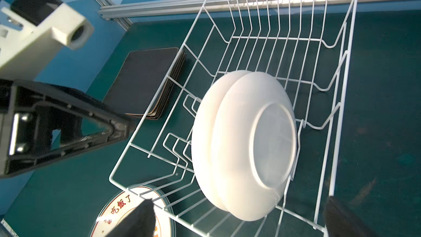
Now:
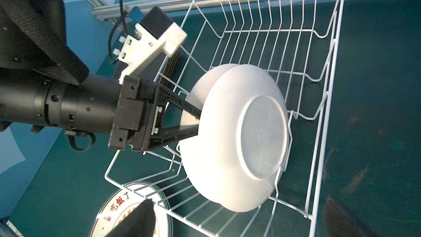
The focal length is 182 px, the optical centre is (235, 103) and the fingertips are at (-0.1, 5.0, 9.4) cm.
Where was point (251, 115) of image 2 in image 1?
[262, 122]
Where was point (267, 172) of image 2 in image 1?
[276, 181]
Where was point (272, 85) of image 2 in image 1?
[282, 93]
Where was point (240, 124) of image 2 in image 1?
[253, 131]
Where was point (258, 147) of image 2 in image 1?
[268, 155]
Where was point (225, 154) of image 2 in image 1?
[236, 160]
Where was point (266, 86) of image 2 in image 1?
[278, 94]
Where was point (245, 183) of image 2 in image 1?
[254, 191]
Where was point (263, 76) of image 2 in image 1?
[274, 84]
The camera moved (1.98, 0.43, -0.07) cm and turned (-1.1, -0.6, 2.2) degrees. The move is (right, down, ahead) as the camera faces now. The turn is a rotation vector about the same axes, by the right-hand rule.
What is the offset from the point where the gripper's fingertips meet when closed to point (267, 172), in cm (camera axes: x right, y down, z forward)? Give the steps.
Same point in image 1: (276, 181)
Lens distortion: small
Without the rotation = (276, 181) rotated by (1.1, 0.6, -2.2) degrees = (281, 175)
Parallax in x = 281 - 267 = 14 px
Pixels from centre = 281 - 235 = 46 px
Depth = (focal length * move right - pixels from centre * move ahead) / parallax = (182 * 1.98 - 46 * (-0.07)) / 14 = (360.36 - (-3.22)) / 14 = 363.58 / 14 = 26.0 cm
Right of the camera: about 4.6 cm
Down from the camera: about 9.3 cm
From the fingertips = (right, down, depth) - fingertips = (4.6, 9.3, 26.0) - (-0.1, 5.0, 9.4) = (4.7, 4.3, 16.6) cm
Between the fingers? no
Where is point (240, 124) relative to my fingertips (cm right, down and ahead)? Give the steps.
Same point in image 1: (253, 131)
Lens distortion: small
Without the rotation = (253, 131) rotated by (1.1, 0.6, -2.2) degrees = (256, 127)
Parallax in x = 256 - 240 = 16 px
Pixels from centre = 256 - 235 = 21 px
Depth = (focal length * move right - pixels from centre * move ahead) / parallax = (182 * 1.98 - 21 * (-0.07)) / 16 = (360.36 - (-1.47)) / 16 = 361.83 / 16 = 22.6 cm
Right of the camera: about 0.6 cm
Down from the camera: about 2.4 cm
From the fingertips = (right, down, depth) - fingertips = (0.6, 2.4, 22.6) - (-0.1, 5.0, 9.4) = (0.7, -2.6, 13.2) cm
Between the fingers? no
